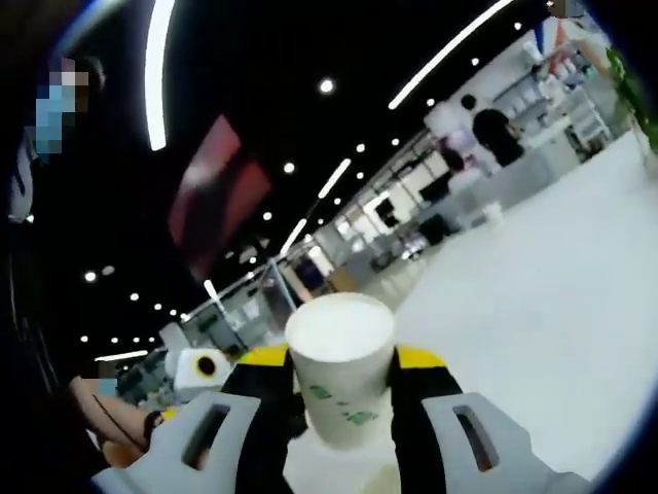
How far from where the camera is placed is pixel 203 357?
18.8 centimetres

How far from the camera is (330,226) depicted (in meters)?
6.00

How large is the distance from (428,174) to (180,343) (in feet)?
25.64

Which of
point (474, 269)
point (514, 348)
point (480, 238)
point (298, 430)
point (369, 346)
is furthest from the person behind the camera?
point (480, 238)

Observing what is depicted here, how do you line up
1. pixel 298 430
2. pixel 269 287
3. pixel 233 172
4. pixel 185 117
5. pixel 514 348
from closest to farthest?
1. pixel 514 348
2. pixel 298 430
3. pixel 233 172
4. pixel 269 287
5. pixel 185 117

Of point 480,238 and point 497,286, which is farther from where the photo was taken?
point 480,238

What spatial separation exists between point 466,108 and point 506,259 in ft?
7.12

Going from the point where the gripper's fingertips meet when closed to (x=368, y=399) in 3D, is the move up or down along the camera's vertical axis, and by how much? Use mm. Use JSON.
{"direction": "down", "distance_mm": 19}

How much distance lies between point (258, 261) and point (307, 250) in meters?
1.43

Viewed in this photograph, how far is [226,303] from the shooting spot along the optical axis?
5045 millimetres

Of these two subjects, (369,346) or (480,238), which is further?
(480,238)

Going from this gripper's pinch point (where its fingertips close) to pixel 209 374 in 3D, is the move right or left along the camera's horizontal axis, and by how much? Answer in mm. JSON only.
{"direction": "left", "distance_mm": 154}

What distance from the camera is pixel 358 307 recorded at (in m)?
0.11

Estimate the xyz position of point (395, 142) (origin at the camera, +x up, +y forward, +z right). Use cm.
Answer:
(260.3, 469.8, 132.3)

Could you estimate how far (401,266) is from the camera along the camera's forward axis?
4.93m

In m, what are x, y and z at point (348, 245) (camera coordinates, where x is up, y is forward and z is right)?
(0.136, 5.816, 0.204)

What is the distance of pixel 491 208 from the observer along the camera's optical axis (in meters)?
0.72

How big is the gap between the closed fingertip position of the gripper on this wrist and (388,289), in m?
4.09

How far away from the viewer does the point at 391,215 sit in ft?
15.43

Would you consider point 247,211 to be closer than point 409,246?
Yes

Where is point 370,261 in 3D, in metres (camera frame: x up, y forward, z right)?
(-0.284, 5.445, 0.759)

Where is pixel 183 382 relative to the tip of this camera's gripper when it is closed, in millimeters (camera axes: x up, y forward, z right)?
(-80, 22, -173)

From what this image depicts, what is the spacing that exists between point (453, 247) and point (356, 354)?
3.392 feet

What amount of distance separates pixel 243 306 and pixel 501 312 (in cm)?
573.2

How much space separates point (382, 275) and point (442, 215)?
7.090ft

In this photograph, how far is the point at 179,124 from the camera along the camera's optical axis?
4.766ft

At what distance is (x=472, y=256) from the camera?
70.5 cm
